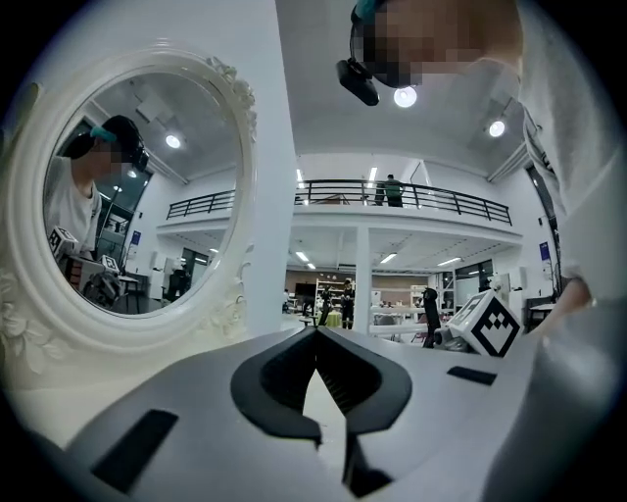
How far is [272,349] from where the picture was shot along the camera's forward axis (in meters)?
0.070

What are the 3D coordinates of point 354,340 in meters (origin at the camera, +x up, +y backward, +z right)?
(-0.054, -0.081, 0.025)

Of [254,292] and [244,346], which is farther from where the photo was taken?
[254,292]

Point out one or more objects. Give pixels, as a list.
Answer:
- ornate oval mirror (128,197)

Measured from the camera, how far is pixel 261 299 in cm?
58.9

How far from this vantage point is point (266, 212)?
1.996ft

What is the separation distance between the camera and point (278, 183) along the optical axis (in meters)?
0.742

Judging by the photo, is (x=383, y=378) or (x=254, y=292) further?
(x=254, y=292)

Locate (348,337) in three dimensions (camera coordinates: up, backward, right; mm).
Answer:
(-54, -86, 23)

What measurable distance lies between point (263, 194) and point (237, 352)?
0.577 m

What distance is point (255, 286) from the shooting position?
1.741ft

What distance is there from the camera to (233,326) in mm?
382

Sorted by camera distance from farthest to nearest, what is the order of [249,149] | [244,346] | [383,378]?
1. [249,149]
2. [244,346]
3. [383,378]

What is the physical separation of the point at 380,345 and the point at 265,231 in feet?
1.991

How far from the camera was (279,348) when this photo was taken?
7.1cm

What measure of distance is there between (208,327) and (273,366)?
0.346 meters

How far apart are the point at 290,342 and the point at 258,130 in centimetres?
61.9

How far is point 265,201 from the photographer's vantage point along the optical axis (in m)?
0.577
